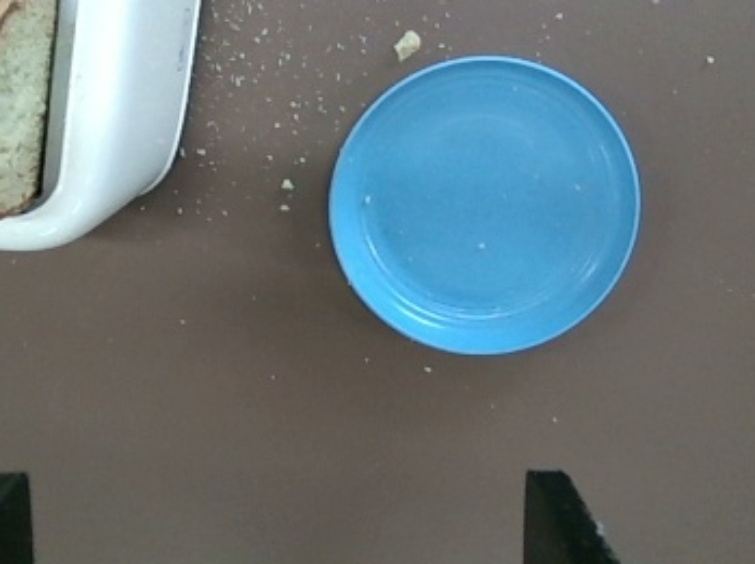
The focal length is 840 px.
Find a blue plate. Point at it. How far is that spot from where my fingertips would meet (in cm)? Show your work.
Where the fingertips would meet: at (281, 489), depth ≈ 16.4 cm
Blue plate: at (483, 208), depth ≈ 55.7 cm
Forward = object depth − fingertip depth = 55.7 − 16.4 = 39.3 cm
Right of the fingertips ≈ 10.9 cm
Down from the fingertips ≈ -3.9 cm
Straight-line distance = √(forward² + right² + down²) = √(39.3² + 10.9² + (-3.9)²) = 41.0 cm
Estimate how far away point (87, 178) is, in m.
0.409
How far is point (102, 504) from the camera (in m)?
0.630
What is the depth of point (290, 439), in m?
0.609
